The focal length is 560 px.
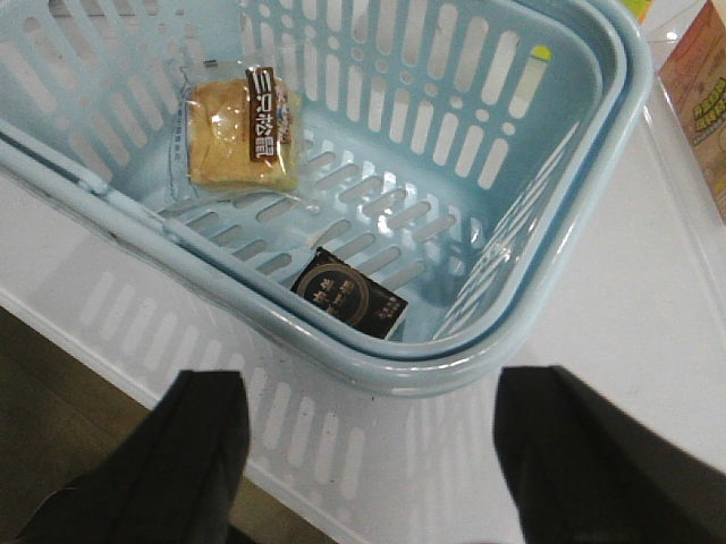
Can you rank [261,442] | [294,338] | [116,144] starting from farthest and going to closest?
[116,144]
[261,442]
[294,338]

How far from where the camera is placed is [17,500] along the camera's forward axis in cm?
106.8

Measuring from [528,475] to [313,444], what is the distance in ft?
0.939

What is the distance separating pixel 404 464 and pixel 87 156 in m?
0.292

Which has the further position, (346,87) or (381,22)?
(346,87)

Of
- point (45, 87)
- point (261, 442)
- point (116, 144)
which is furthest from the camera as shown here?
point (116, 144)

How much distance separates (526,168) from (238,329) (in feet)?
0.734

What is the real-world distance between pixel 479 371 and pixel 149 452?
0.134 m

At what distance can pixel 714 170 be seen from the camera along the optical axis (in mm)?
436

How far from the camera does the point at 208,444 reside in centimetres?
9.2

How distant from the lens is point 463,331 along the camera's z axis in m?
0.203

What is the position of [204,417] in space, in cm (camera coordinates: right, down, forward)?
(-2.7, 2.8, 9.9)

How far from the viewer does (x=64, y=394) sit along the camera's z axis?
1157 millimetres

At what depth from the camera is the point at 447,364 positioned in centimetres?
19.7

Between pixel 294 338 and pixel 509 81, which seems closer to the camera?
pixel 294 338

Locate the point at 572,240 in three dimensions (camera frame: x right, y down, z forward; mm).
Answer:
(84, -7, 222)

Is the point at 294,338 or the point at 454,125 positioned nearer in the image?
the point at 294,338

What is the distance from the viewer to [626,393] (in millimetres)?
382

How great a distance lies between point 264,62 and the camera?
441 millimetres

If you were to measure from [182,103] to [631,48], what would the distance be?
28.3 centimetres

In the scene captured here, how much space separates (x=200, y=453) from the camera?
89mm

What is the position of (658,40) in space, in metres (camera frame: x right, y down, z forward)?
(0.253, -0.185, 0.477)
